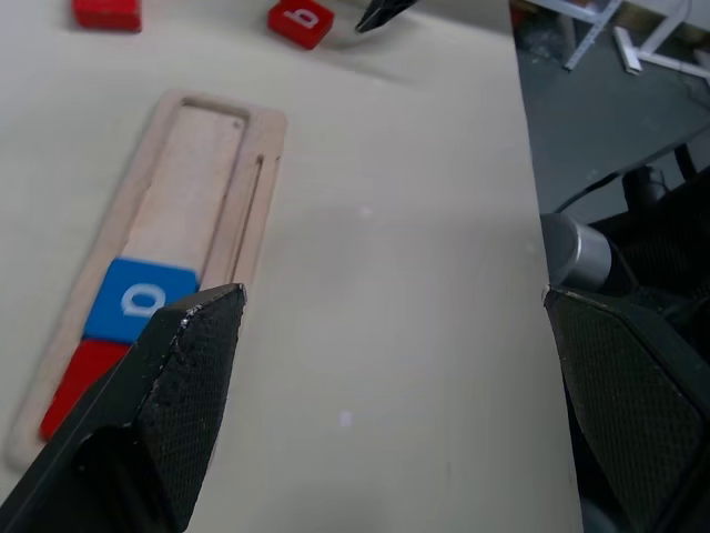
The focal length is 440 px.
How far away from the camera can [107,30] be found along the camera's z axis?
221 mm

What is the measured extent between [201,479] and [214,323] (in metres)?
0.027

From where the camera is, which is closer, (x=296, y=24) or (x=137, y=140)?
(x=137, y=140)

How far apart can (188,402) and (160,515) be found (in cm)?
1.6

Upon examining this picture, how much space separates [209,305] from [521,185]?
0.672 feet

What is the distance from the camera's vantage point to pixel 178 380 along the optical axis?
68 millimetres

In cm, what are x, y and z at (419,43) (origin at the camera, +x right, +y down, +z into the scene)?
(4.2, -14.4, 27.9)

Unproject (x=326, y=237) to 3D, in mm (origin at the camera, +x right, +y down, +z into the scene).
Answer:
(-12, -14, 192)

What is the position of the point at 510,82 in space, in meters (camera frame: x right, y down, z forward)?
(0.103, -0.122, 0.286)

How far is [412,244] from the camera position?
201 mm

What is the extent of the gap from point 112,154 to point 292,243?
8.7 centimetres

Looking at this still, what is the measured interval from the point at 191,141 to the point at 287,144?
4.4cm

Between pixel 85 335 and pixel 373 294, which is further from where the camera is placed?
pixel 373 294

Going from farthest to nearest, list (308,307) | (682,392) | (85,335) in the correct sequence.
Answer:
(308,307) → (85,335) → (682,392)

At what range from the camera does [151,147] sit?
19.0 cm

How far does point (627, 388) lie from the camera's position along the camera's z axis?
73 mm

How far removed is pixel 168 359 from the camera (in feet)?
0.216

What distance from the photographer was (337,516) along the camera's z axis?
0.460 ft

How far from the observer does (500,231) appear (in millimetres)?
219

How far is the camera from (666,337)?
0.070 meters

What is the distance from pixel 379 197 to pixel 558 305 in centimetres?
12.5

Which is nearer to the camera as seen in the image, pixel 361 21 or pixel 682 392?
pixel 682 392

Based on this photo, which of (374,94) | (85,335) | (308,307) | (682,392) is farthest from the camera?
(374,94)
